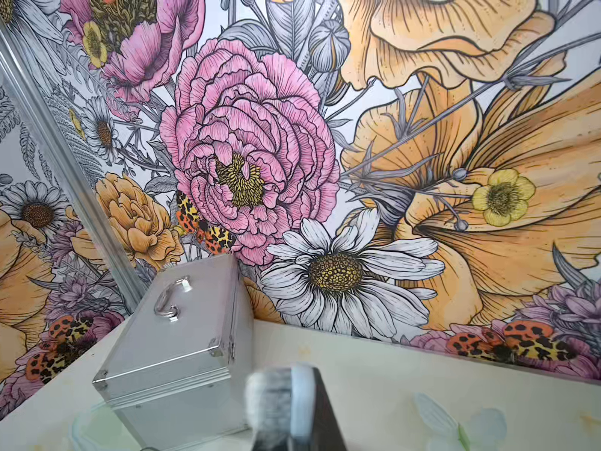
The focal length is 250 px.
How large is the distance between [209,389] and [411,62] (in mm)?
441

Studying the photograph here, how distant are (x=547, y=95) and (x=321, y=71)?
0.236 meters

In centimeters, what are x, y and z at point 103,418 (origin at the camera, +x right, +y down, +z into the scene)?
(-34.5, 31.5, 42.2)

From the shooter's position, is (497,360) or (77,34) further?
(77,34)

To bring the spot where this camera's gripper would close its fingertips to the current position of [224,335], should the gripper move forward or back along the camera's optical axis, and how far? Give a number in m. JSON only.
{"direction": "forward", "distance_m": 0.235}

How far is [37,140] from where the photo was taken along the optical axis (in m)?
0.559

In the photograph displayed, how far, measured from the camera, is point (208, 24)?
35.9 centimetres

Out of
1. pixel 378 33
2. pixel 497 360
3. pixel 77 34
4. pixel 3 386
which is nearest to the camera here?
pixel 378 33

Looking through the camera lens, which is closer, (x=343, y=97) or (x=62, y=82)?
(x=343, y=97)

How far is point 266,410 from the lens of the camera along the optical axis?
0.070m

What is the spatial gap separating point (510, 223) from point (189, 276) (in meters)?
0.496

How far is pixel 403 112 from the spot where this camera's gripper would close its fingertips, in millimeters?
309

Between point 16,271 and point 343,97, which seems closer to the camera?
point 343,97

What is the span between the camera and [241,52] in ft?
1.171

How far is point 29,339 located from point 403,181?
0.817 m

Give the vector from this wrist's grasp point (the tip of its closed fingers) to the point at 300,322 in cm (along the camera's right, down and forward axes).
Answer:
(0.0, 14.2, 44.7)

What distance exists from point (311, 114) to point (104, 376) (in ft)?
1.327

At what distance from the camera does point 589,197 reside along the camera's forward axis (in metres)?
0.278

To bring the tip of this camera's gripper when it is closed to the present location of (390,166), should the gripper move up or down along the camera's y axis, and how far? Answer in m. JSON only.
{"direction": "up", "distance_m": 0.126}

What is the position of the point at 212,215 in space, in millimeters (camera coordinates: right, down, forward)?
(-177, -18, 506)

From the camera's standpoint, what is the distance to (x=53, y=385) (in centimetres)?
50.3

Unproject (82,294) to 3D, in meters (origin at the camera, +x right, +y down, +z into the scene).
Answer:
(-0.562, 0.166, 0.631)

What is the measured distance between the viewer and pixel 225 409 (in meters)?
0.338

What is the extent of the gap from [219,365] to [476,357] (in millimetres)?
409

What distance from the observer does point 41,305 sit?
0.557 meters

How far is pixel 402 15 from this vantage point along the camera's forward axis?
0.277 m

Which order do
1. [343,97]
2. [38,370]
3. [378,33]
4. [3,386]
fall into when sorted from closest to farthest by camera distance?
[378,33] < [343,97] < [3,386] < [38,370]
